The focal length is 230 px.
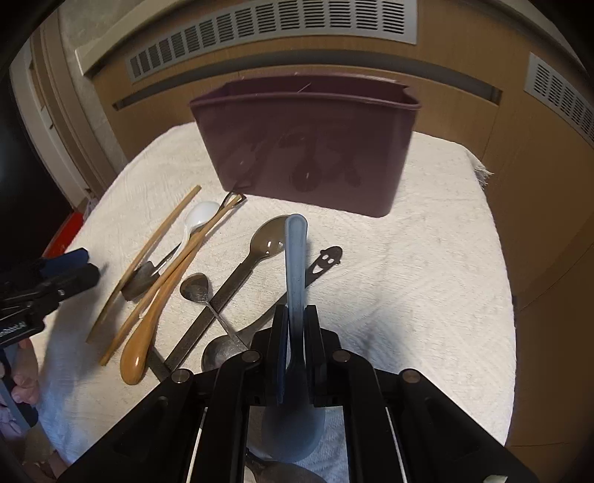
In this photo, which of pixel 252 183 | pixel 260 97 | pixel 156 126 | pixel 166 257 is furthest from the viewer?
pixel 156 126

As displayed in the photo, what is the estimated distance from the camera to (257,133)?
160 mm

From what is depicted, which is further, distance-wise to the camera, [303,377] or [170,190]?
[170,190]

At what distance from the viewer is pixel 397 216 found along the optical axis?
192 millimetres

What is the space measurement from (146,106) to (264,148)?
487 millimetres

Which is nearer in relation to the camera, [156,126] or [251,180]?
[251,180]

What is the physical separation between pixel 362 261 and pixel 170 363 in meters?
0.163

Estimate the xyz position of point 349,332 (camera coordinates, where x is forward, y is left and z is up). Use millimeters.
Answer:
(139, -35, -52)

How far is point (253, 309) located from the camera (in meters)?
0.155

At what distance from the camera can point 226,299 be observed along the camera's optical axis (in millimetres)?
159

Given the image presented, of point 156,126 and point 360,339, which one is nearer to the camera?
point 360,339

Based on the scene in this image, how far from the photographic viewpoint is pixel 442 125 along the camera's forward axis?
10.54 inches

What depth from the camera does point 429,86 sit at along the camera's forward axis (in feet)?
0.749

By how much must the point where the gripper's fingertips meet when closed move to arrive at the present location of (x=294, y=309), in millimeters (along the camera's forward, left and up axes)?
(-18, 1, 8)

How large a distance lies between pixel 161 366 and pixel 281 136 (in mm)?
192

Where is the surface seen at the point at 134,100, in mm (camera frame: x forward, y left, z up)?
(379, 413, 391)

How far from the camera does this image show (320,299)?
15.5 centimetres

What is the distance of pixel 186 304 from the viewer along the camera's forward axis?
161 mm

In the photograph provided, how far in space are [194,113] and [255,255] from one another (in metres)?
0.138

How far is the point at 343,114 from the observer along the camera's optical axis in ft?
0.416

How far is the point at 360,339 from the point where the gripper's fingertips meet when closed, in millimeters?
45

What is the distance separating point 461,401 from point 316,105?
220 millimetres

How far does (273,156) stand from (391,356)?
173 mm

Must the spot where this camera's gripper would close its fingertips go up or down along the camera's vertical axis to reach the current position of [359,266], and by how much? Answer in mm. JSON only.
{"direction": "up", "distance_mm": 26}

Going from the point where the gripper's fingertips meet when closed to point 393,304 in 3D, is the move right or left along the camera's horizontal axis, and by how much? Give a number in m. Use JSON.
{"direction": "right", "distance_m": 0.067}

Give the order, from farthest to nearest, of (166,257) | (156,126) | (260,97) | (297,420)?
(156,126), (166,257), (260,97), (297,420)

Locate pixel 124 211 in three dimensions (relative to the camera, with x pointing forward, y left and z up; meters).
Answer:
(0.244, 0.233, 0.055)
